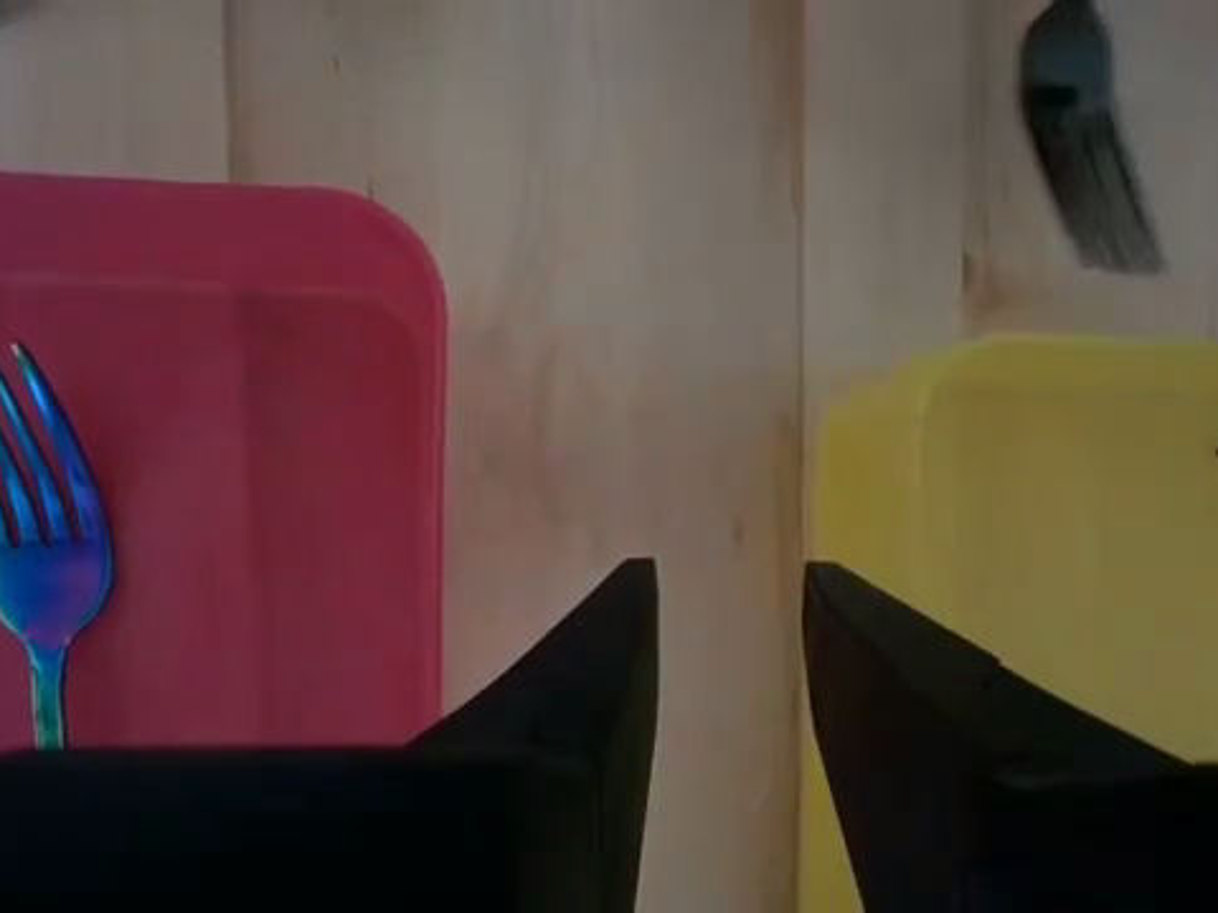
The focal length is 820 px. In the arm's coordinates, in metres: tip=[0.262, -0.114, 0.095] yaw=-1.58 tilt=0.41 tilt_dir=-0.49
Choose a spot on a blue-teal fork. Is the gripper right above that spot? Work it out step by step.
Blue-teal fork: at (49, 556)
Spot straight below the gripper: (632, 541)
Gap right in the image ≈ -0.134 m
Gap up in the image ≈ -0.001 m
Image right, in the arm's axes = (cos(yaw), sin(yaw)) = (cos(-1.58), sin(-1.58)) = (-0.009, -1.000)
Image up, in the arm's axes = (-sin(yaw), cos(yaw)) = (1.000, -0.009)
Move = gap right · image right + gap up · image up = -0.134 · (-0.009, -1.000) + (-0.001) · (1.000, -0.009) = (0.000, 0.134) m
New position = tip + move = (0.262, -0.114) + (0.000, 0.134) = (0.262, 0.020) m
Distance to move = √(0.000² + 0.134²) = 0.134 m
Lined up (within 0.02 m)? 0.134 ≥ 0.02, so no
